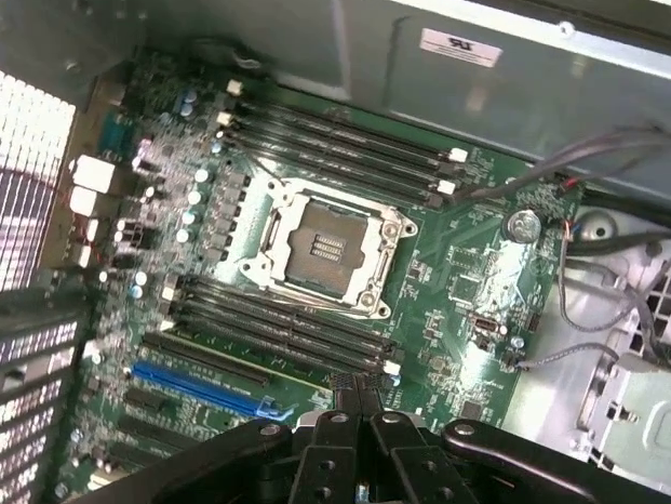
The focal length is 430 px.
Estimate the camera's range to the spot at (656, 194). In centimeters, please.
25.9
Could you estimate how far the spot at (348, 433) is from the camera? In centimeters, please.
9.9
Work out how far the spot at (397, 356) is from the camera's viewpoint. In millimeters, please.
262
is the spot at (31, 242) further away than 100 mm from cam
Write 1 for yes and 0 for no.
1
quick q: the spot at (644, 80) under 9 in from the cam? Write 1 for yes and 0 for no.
1
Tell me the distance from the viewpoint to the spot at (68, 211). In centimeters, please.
26.9
